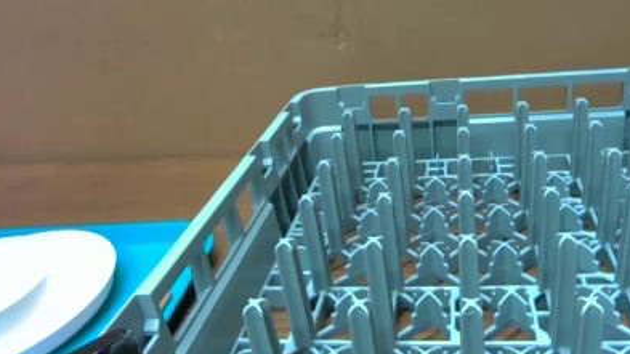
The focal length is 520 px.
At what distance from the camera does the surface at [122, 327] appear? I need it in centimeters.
25.8 cm.

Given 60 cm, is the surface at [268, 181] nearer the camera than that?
Yes.

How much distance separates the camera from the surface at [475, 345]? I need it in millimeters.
268 mm.

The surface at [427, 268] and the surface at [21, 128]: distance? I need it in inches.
24.4 in.

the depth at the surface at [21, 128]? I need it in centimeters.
75.7 cm.

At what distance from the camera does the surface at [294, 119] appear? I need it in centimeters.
50.5 cm.

